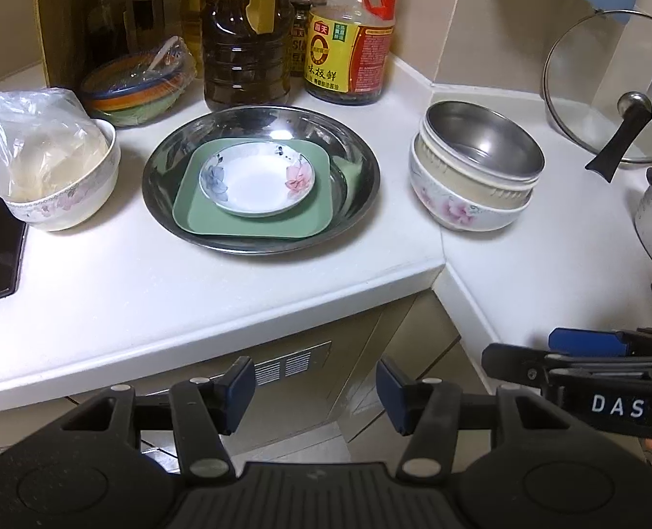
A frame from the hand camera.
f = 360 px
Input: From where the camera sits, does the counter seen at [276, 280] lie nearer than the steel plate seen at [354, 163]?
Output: yep
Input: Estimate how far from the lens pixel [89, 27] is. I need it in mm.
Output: 372 millimeters
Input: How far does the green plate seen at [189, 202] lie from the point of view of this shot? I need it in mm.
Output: 311 millimeters
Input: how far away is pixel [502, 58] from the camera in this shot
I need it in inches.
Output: 16.4 inches
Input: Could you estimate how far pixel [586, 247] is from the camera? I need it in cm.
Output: 36.4 centimeters
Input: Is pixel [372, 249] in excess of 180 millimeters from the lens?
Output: yep
